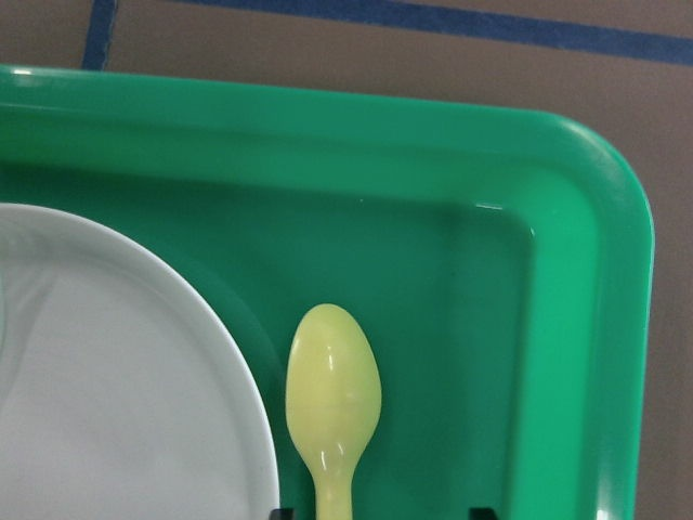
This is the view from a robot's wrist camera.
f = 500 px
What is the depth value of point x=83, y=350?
around 175 millimetres
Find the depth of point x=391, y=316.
around 175 millimetres
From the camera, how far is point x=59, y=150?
around 174 millimetres
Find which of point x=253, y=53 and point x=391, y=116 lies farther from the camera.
point x=253, y=53
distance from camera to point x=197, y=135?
around 156 millimetres
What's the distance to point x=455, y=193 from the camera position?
around 170 millimetres
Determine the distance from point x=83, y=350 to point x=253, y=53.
around 122 millimetres
